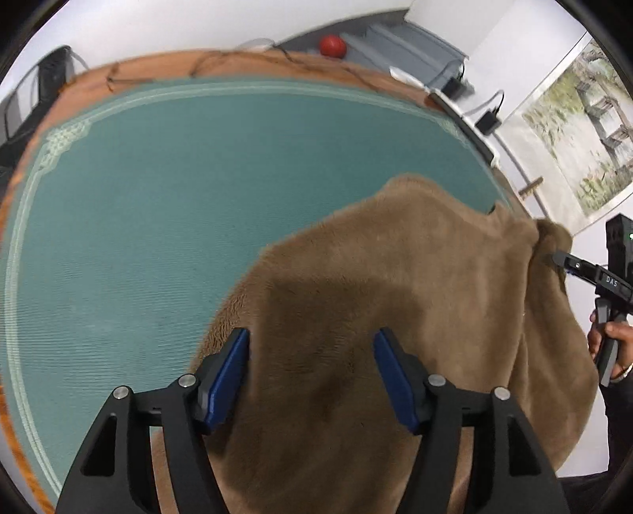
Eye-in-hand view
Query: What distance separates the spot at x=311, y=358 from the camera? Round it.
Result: Approx. 13 cm
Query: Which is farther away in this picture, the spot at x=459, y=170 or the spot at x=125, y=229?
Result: The spot at x=459, y=170
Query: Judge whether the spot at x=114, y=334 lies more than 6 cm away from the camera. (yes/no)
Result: Yes
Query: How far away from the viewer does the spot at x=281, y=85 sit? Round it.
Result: Approx. 27 cm
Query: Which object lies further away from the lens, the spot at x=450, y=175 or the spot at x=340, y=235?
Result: The spot at x=450, y=175
